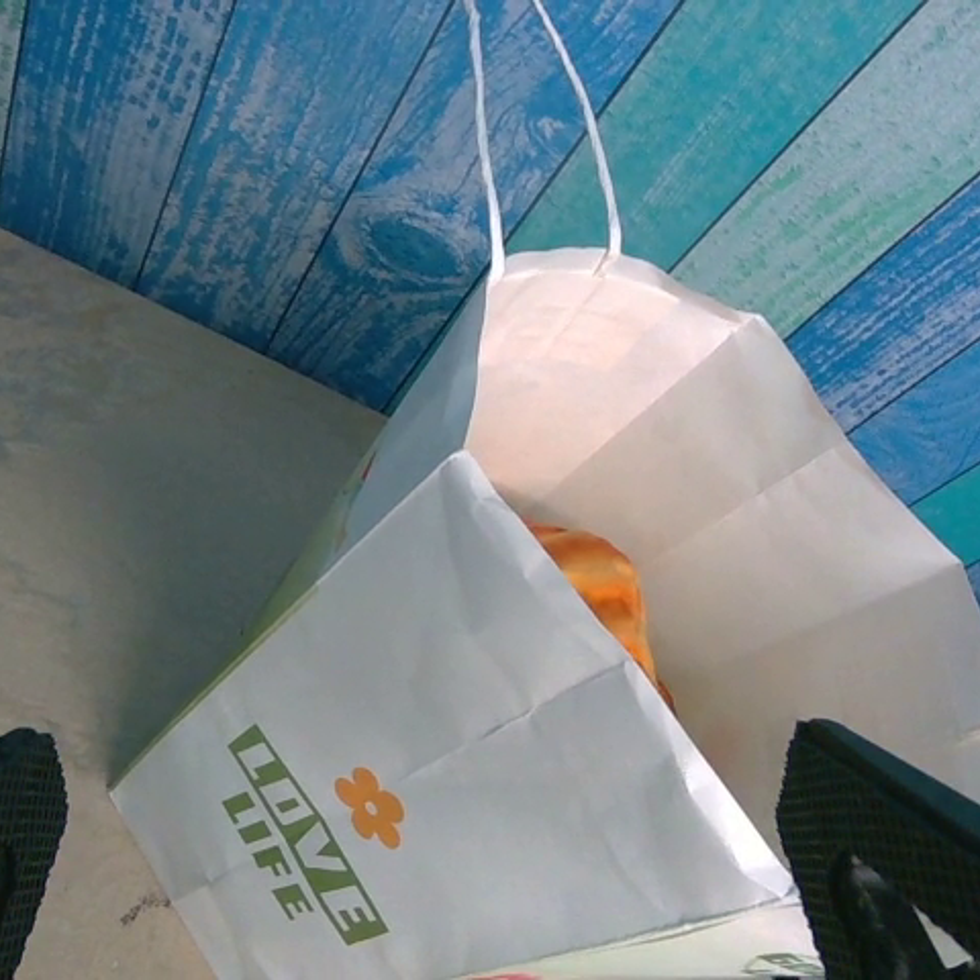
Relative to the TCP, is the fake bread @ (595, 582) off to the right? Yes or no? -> Yes.
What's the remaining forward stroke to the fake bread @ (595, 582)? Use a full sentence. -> The along-axis distance from the fingertips to the fake bread @ (595, 582) works out to 17.5cm.
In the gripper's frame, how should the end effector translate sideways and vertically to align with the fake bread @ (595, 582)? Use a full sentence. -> The in-plane displacement from the gripper axis to the fake bread @ (595, 582) amounts to 6.4cm right and 9.0cm down.
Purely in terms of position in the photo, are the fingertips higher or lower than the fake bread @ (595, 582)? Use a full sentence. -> The fingertips are lower in the photo.
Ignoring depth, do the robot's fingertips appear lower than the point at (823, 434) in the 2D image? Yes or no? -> Yes.
